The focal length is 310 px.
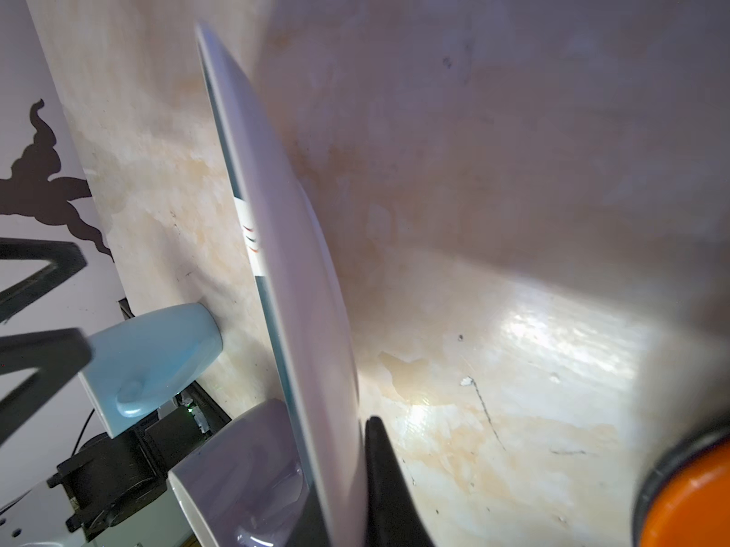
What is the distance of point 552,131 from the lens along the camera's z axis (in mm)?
91

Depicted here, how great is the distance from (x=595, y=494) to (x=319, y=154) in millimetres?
176

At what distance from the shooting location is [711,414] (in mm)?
92

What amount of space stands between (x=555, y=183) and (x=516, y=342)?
57mm

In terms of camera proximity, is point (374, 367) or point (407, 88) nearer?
point (407, 88)

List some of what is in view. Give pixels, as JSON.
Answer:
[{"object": "orange plate", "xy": [728, 502]}, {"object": "dark-rimmed white plate", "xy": [292, 284]}]

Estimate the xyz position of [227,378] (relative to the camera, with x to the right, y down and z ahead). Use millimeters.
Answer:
(-154, 109, 345)

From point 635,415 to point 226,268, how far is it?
0.258 meters

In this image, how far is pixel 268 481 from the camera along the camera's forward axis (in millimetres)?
230

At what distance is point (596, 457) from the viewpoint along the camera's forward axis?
0.386 ft

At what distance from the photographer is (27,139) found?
0.425 meters

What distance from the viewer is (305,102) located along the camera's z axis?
143 mm

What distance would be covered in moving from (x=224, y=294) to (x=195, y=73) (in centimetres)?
16.2

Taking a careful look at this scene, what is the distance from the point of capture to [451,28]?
0.316ft

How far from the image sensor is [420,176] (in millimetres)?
121

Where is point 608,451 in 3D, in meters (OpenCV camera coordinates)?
(0.087, 0.059, 0.114)

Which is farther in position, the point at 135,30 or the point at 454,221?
the point at 135,30

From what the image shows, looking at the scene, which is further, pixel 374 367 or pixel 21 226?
pixel 21 226
